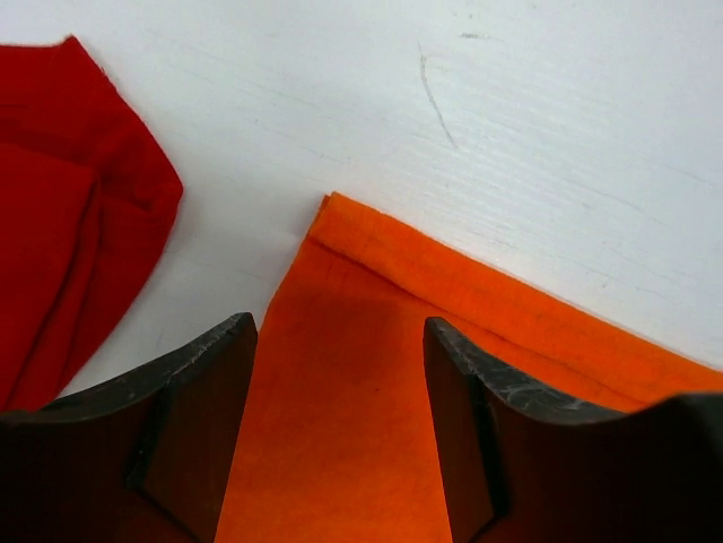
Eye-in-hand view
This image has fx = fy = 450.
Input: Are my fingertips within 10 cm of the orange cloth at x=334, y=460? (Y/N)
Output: Y
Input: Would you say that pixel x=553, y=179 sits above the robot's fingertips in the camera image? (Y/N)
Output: Y
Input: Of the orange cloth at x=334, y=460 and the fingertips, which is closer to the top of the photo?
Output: the fingertips
